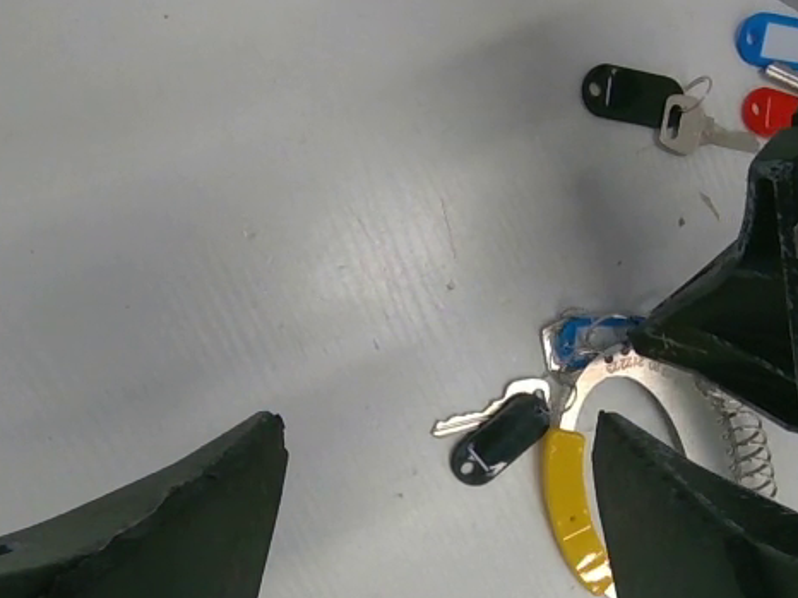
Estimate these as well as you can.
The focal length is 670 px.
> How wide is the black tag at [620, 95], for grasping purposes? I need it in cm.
About 2.2 centimetres.
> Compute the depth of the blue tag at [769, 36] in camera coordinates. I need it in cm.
That's 29.9 centimetres.
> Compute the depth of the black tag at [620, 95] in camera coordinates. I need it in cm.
Close to 28.5 centimetres.
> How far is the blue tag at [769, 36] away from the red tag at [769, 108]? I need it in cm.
Around 3.2 centimetres, point to point.
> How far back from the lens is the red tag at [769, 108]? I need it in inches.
Roughly 11.9 inches from the viewpoint.
